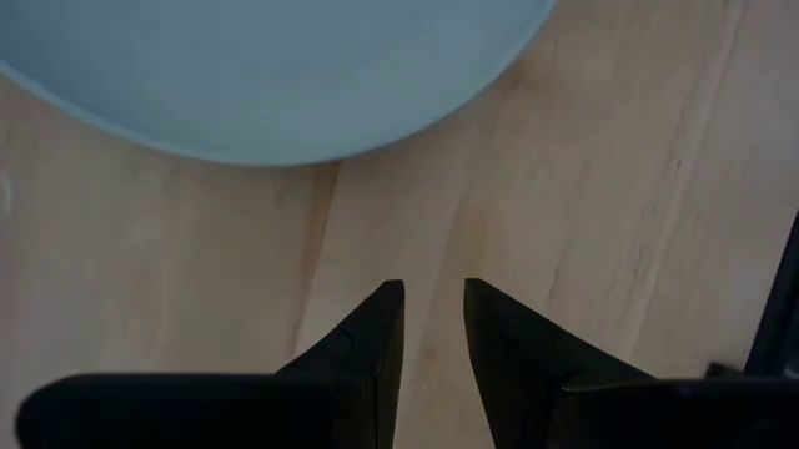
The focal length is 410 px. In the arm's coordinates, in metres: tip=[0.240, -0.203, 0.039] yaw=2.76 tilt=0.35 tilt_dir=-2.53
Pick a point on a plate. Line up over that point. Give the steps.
Plate: pixel (234, 81)
Spot straight below the gripper: (405, 270)
Gap right in the picture ≈ -0.060 m
Gap up in the picture ≈ 0.066 m
Picture right, in the arm's axes = (cos(yaw), sin(yaw)) = (cos(2.76), sin(2.76)) = (-0.928, 0.372)
Picture up, in the arm's axes = (-sin(yaw), cos(yaw)) = (-0.372, -0.928)
Move = gap right × picture right + gap up × picture up = -0.060 × (-0.928, 0.372) + 0.066 × (-0.372, -0.928) = (0.031, -0.084) m
Target = tip + move = (0.240, -0.203) + (0.031, -0.084) = (0.271, -0.287) m
Distance to move = √(0.031² + (-0.084)²) = 0.090 m
Already lined up (within 0.02 m)? 0.090 ≥ 0.02, so no
